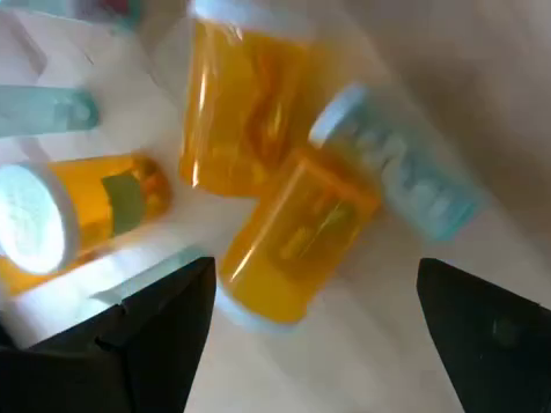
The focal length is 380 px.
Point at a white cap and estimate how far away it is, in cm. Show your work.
Location: (31, 214)
Edges: (19, 164), (46, 273)
Span in pixels = sqrt((46 - 19)^2 + (273 - 164)^2) = 112 px
Actual span: about 4.4 cm
Depth = focal length * actual span / span in pixels = 380 * 4.4 / 112 = 14.9 cm
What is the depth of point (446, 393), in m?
0.170
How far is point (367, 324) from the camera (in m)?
0.175
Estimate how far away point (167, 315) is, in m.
0.073
